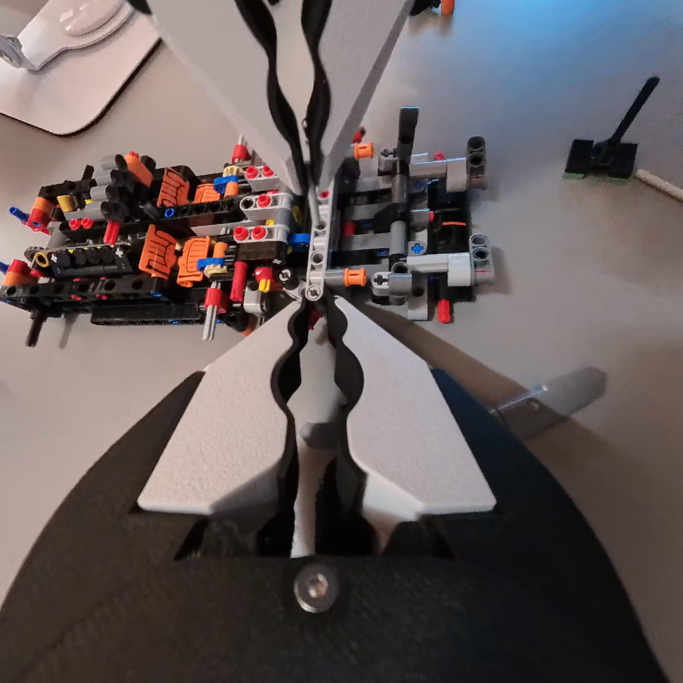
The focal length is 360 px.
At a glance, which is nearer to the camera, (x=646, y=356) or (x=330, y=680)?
(x=330, y=680)

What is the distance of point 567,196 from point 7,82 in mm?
433

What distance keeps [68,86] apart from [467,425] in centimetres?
37.6

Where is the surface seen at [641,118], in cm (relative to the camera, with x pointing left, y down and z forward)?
(-13.3, -10.1, 16.9)

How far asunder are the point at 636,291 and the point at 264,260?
0.491 ft

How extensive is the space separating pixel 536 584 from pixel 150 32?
15.24 inches

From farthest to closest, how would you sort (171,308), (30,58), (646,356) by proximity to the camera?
1. (30,58)
2. (171,308)
3. (646,356)

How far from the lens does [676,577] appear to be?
12.0 cm

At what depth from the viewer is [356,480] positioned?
0.231ft

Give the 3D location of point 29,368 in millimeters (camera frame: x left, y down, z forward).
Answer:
(180, 15, 193)

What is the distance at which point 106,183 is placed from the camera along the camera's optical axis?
14.8cm

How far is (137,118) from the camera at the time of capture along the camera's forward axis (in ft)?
0.794

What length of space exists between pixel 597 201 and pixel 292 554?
0.639ft

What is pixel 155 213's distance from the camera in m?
0.162

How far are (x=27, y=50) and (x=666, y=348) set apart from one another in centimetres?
48.5

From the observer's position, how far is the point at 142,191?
0.163 m

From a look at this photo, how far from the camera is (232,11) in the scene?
74 mm

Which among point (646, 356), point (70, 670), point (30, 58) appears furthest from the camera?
point (30, 58)

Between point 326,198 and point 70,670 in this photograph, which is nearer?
point 70,670

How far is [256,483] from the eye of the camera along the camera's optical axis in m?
0.066

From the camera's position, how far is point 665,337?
0.463ft

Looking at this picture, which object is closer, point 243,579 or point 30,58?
point 243,579

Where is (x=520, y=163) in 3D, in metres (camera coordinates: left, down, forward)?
(-0.083, -0.085, 0.175)
